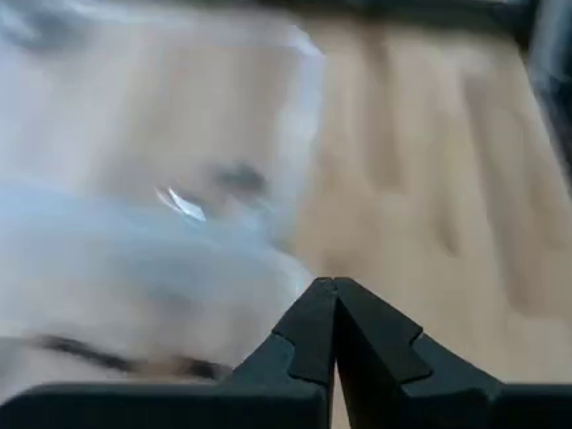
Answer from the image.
Question: quick q: the point at 23,372 farther from cam than the point at 552,56?
Answer: No.

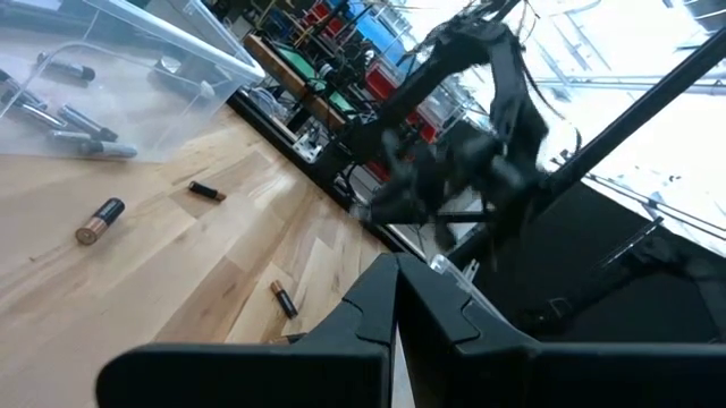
Question: quick q: the point at 320,300 farther from cam than the point at 707,204?
Answer: No.

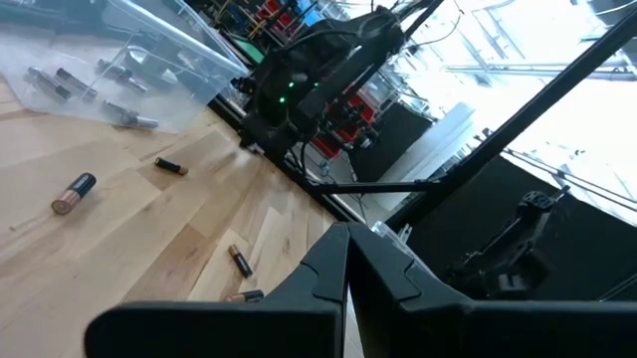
Question: quick q: the point at 58,274 farther from cam than the point at 294,199?
Answer: No.

